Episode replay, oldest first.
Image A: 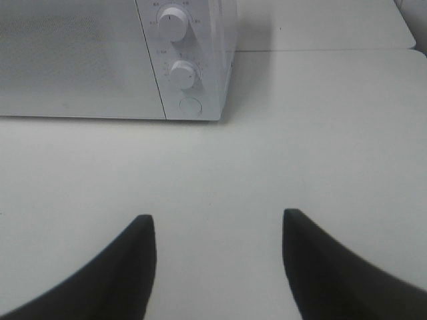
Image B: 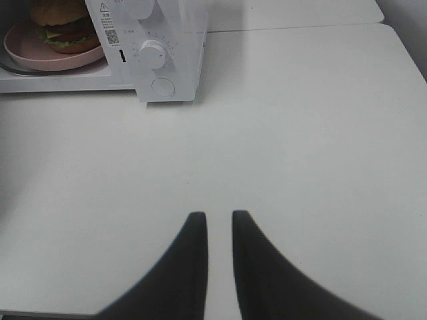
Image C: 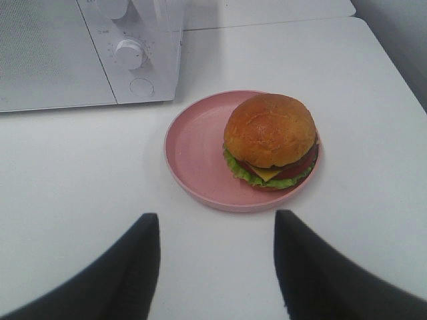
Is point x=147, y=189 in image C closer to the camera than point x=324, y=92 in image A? yes
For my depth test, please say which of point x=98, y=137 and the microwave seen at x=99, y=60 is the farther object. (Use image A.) point x=98, y=137
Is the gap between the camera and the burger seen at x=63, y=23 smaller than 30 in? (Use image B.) yes
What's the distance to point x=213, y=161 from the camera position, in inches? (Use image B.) 18.4 in
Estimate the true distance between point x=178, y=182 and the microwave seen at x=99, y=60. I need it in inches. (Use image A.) 8.3 in
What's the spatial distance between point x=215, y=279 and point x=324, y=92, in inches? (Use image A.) 15.4 in
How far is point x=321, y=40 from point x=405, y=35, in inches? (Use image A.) 7.0 in
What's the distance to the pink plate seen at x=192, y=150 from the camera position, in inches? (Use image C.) 18.3 in
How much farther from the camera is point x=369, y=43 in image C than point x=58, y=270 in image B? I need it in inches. 9.8 in
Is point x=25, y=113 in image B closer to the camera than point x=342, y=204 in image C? no
